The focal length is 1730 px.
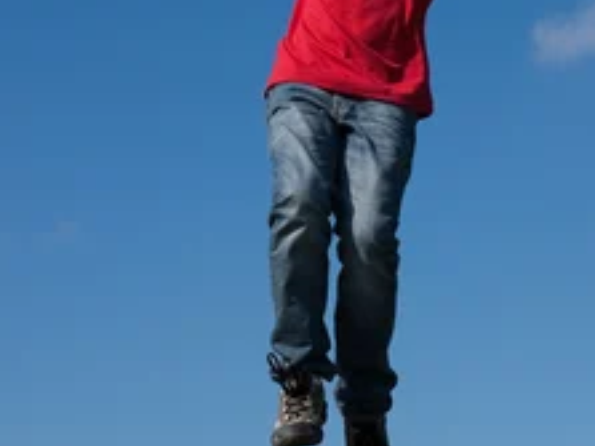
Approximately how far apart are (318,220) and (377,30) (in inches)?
34.9

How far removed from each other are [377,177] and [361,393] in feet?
3.29

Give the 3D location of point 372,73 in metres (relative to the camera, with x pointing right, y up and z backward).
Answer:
(0.33, 0.65, -7.57)

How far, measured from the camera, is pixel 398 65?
762cm

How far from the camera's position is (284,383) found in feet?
24.6

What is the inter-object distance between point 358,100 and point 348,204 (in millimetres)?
460

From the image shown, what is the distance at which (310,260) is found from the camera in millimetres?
7478

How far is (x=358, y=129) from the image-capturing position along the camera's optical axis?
7546 millimetres

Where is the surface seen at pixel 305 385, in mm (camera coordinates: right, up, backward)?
(36, -695, -7472)

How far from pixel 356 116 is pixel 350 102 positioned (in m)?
0.07

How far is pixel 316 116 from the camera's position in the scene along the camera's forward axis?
7.56 meters

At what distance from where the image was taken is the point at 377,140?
7492 mm

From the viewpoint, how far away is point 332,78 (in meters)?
7.58

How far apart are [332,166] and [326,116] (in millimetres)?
226

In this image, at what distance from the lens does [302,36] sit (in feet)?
25.5

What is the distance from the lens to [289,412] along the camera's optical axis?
7454 mm

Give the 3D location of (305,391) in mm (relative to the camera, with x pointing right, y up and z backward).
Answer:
(36, -718, -7473)
